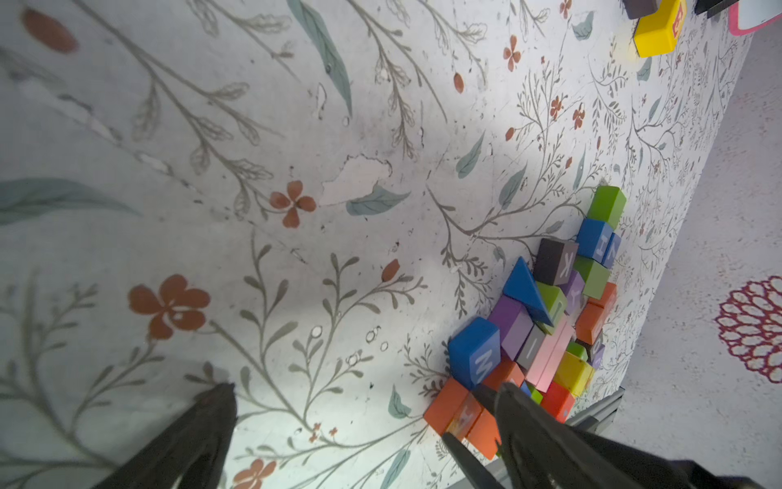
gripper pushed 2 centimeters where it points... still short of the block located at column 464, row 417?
Yes.
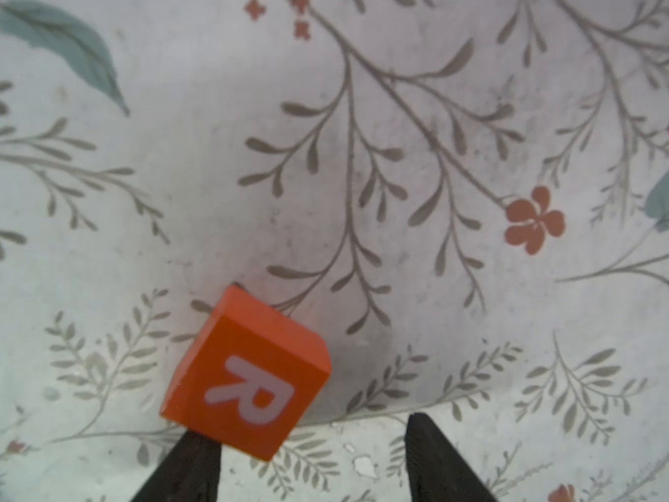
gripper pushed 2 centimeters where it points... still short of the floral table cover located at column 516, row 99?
Yes.
